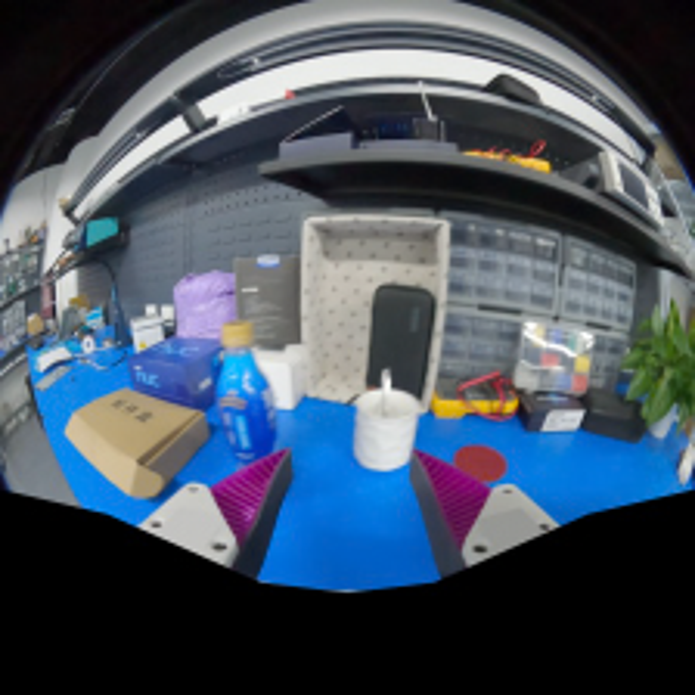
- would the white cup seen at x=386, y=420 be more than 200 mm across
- No
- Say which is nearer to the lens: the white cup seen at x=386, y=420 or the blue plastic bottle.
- That would be the blue plastic bottle.
